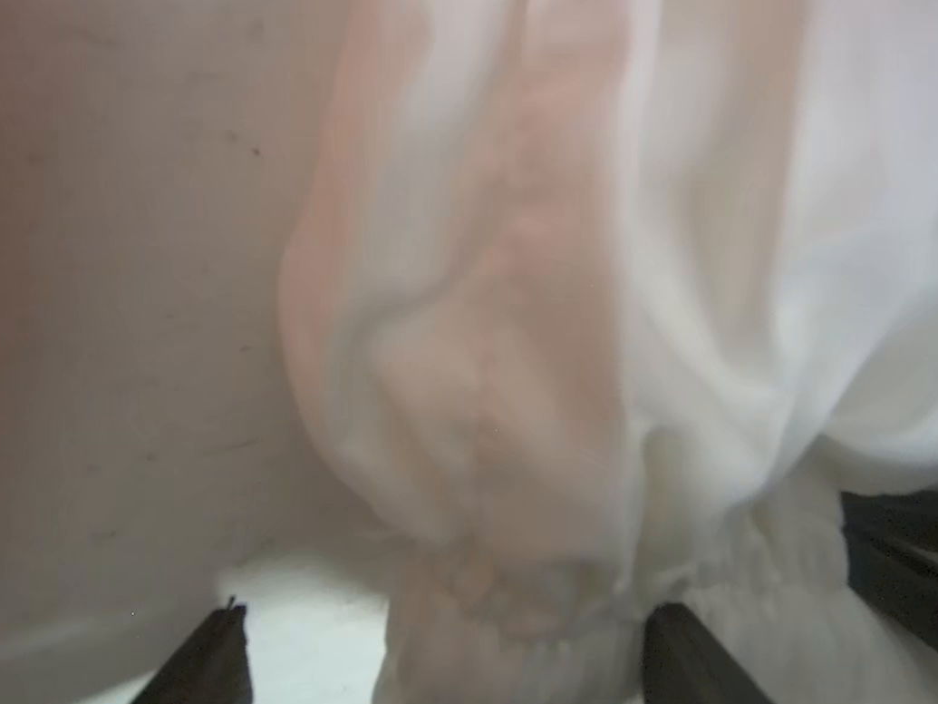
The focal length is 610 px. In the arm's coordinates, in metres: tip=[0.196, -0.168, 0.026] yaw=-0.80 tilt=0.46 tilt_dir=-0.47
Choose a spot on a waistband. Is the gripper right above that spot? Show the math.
Waistband: pixel (497, 657)
Where the gripper would land: (457, 633)
Gap right in the image ≈ 0.003 m
Gap up in the image ≈ 0.003 m
Image right, in the arm's axes = (cos(yaw), sin(yaw)) = (cos(-0.80), sin(-0.80)) = (0.697, -0.717)
Image up, in the arm's axes = (-sin(yaw), cos(yaw)) = (0.717, 0.697)
Move = gap right × image right + gap up × image up = 0.003 × (0.697, -0.717) + 0.003 × (0.717, 0.697) = (0.004, 0.000) m
New position = tip + move = (0.196, -0.168) + (0.004, 0.000) = (0.200, -0.168) m
Length of the move = √(0.004² + 0.000²) = 0.004 m
Lined up (within 0.02 m)? 0.004 < 0.02, so yes
